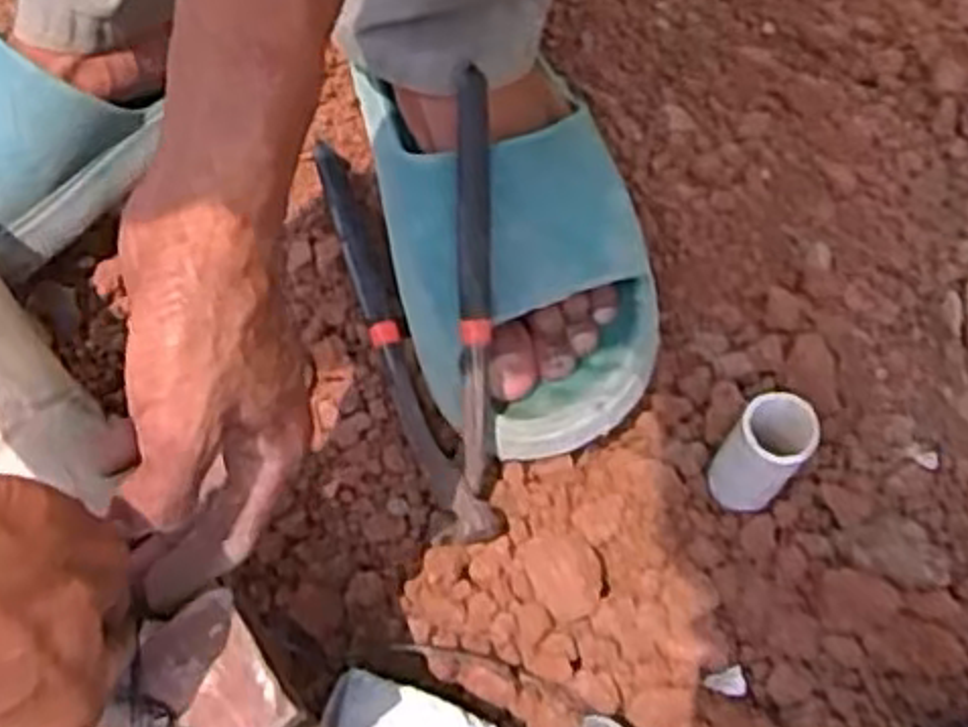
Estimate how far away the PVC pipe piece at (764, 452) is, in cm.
54.8
